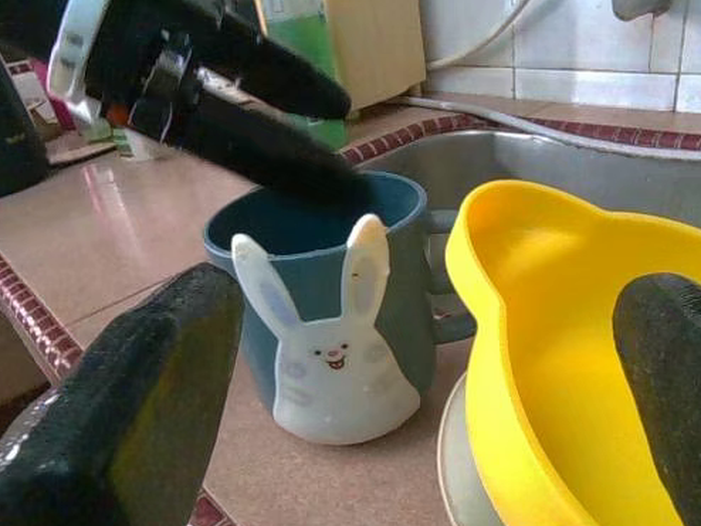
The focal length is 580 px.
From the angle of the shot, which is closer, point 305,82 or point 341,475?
point 341,475

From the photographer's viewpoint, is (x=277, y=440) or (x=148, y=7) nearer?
(x=148, y=7)

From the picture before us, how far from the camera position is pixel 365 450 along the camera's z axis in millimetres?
231

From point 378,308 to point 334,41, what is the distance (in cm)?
49.1

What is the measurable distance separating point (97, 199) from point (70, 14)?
438 millimetres

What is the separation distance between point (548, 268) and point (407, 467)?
100mm

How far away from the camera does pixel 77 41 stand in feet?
0.633

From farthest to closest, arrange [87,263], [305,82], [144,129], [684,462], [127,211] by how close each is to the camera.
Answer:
[127,211], [87,263], [305,82], [144,129], [684,462]

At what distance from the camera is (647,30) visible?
53.6 cm

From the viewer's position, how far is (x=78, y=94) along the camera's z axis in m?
0.204

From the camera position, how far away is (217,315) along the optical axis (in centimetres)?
8.6

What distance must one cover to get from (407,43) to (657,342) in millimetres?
674

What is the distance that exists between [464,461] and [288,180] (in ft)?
0.415

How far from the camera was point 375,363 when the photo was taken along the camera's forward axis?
20.4 cm

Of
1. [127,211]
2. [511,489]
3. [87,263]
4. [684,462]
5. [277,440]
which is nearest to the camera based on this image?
[684,462]

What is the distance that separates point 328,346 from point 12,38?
152 mm

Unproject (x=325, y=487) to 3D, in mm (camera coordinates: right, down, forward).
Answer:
(-9, 85, 219)

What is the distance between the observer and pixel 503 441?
0.117 m

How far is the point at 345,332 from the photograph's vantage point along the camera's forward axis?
194 millimetres

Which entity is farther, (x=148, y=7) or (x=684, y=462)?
(x=148, y=7)

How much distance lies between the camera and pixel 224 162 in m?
0.220

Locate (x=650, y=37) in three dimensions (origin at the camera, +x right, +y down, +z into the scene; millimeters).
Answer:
(290, -219, 536)

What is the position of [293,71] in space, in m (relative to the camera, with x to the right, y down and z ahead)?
(-0.027, -0.091, 0.273)
